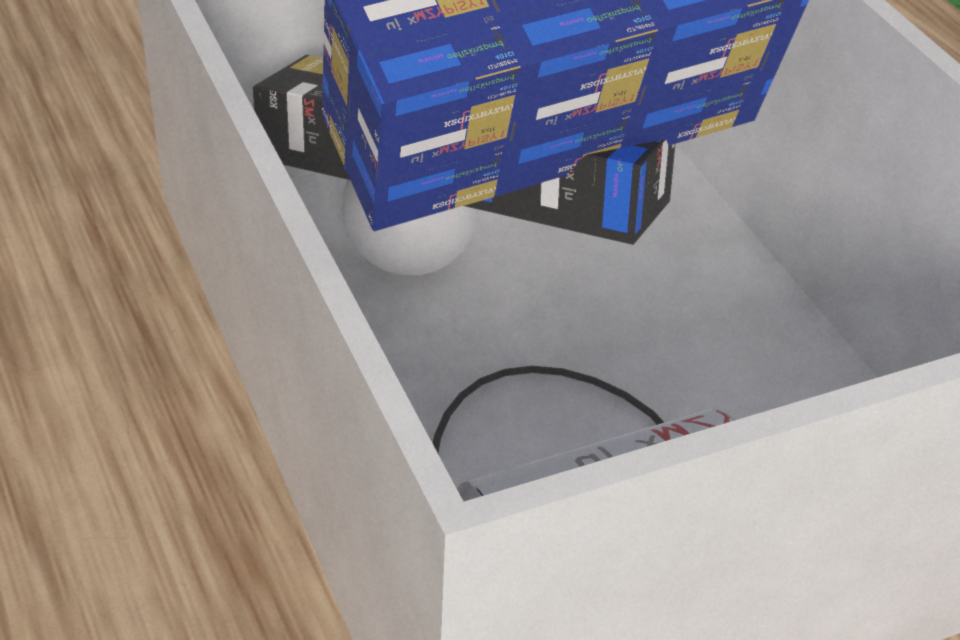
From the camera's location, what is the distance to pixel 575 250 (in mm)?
785

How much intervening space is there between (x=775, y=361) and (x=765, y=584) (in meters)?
0.224

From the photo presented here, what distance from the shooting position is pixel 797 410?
470 mm

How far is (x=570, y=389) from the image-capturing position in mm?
708

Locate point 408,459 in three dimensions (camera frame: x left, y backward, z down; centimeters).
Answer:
(2.2, -44.7, 4.2)

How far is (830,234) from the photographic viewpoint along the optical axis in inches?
28.80

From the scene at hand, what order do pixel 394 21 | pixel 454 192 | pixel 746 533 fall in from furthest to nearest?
pixel 454 192, pixel 394 21, pixel 746 533

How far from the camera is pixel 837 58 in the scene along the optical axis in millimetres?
690

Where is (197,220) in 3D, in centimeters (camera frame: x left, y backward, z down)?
(13.8, -71.6, -4.8)

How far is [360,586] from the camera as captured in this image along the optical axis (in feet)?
1.836

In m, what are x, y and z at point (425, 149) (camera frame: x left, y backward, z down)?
(0.021, -0.580, -0.067)

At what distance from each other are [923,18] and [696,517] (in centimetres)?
61.7

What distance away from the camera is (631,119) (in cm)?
62.4

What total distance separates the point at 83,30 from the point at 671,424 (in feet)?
1.681

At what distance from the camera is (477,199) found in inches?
24.84

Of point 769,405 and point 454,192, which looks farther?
point 769,405

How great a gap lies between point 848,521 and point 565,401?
0.683 ft

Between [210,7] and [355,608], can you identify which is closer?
[355,608]

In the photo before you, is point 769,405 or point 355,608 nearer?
point 355,608

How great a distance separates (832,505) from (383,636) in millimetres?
170

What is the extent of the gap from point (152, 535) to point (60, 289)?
0.173m

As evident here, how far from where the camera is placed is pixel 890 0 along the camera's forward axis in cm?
99.9

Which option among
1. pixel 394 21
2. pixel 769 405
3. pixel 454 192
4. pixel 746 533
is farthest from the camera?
pixel 769 405
